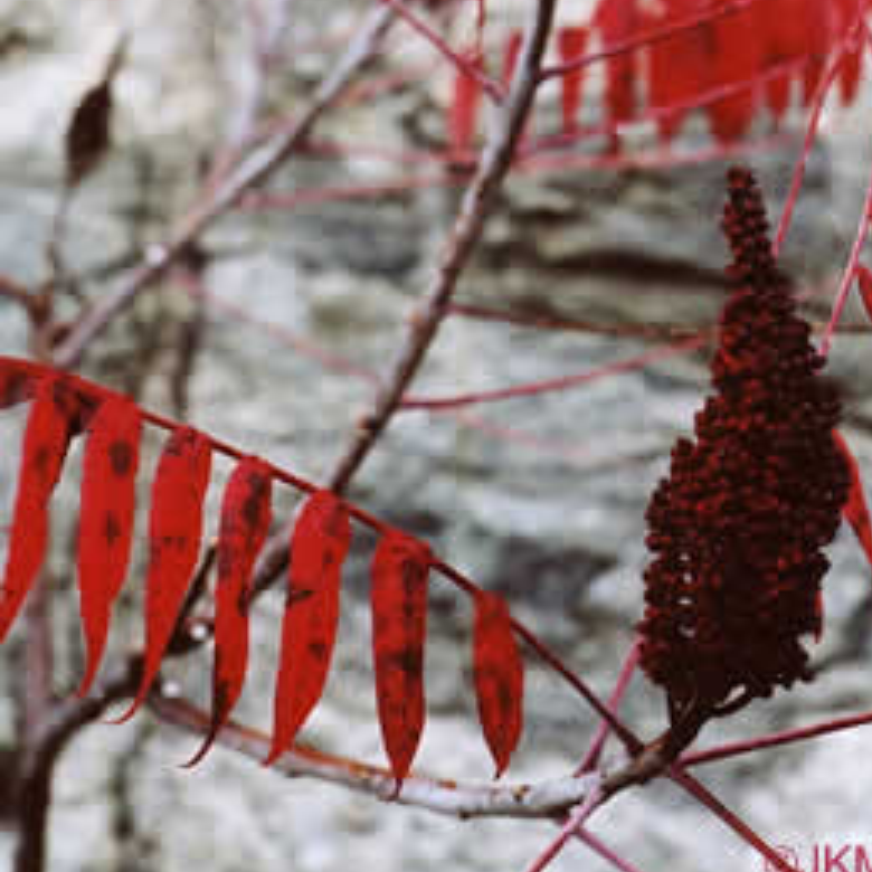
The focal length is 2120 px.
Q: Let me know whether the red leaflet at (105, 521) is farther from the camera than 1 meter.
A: Nope
